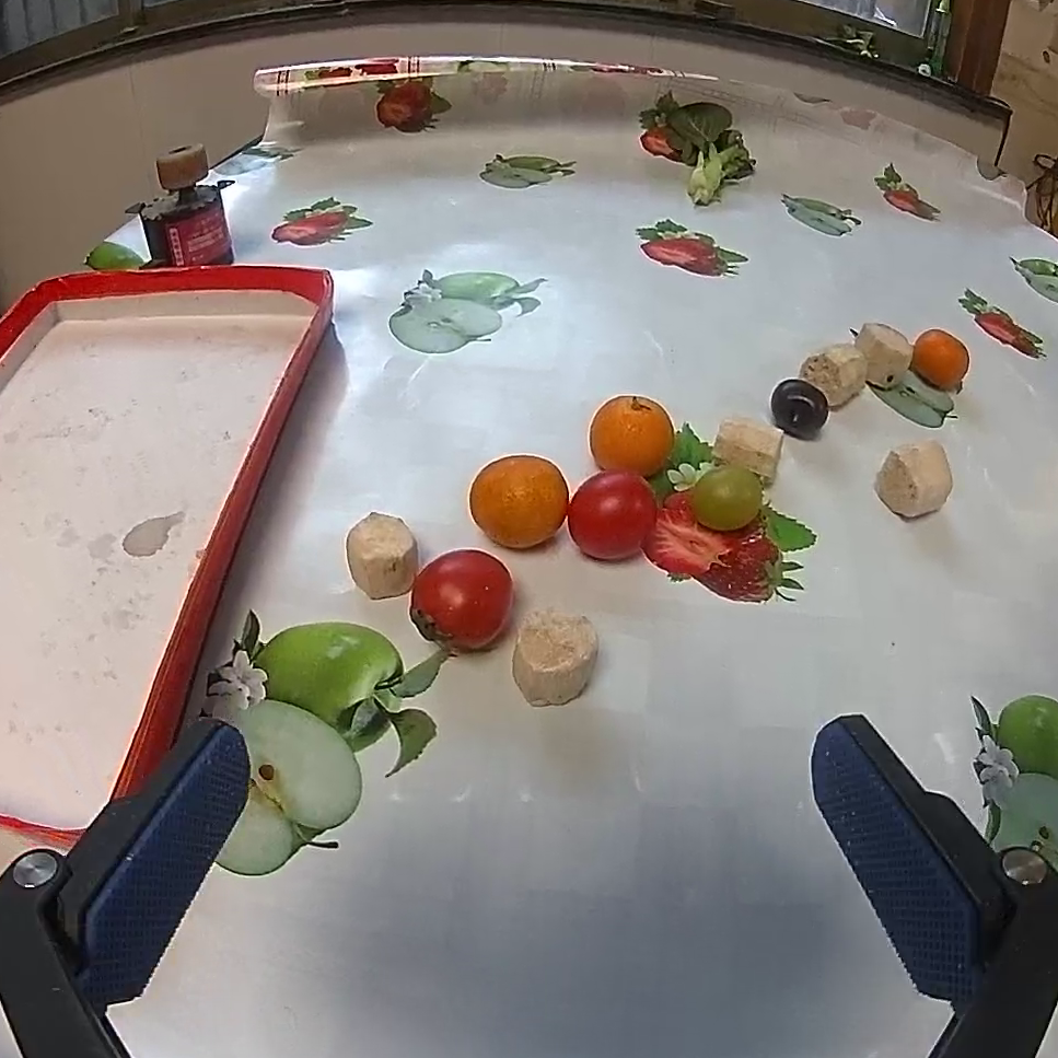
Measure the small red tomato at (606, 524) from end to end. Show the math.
Physical span ≈ 3.4 cm
Opposite edges: (590, 557), (632, 472)
Span in the image = √((632 - 590)² + (557 - 472)²) = 95 px
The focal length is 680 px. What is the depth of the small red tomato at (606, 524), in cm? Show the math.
Depth = focal length · physical span / span in the image = 680 · 3.4 / 95 = 24.3 cm
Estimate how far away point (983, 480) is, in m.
0.292
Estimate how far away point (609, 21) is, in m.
1.056
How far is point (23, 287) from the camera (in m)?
1.558
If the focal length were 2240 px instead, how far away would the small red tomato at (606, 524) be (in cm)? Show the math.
Depth = focal length · physical span / span in the image = 2240 · 3.4 / 95 = 80.2 cm
